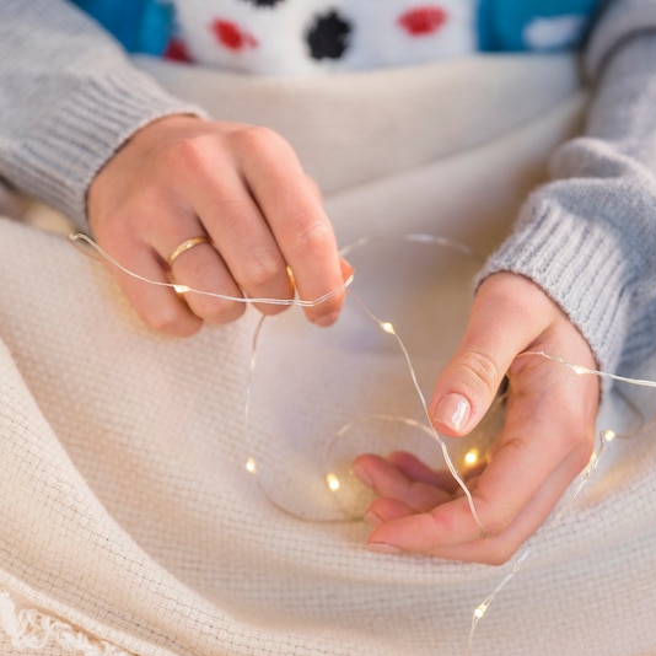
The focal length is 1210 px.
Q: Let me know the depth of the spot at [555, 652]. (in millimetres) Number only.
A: 437
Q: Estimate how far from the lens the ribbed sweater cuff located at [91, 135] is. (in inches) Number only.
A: 19.4
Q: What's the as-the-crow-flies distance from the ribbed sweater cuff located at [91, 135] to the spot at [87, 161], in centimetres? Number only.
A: 1.2
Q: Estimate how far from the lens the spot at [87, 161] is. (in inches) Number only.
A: 19.2
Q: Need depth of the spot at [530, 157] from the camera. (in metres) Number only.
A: 0.545
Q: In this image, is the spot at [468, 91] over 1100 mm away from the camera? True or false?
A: false
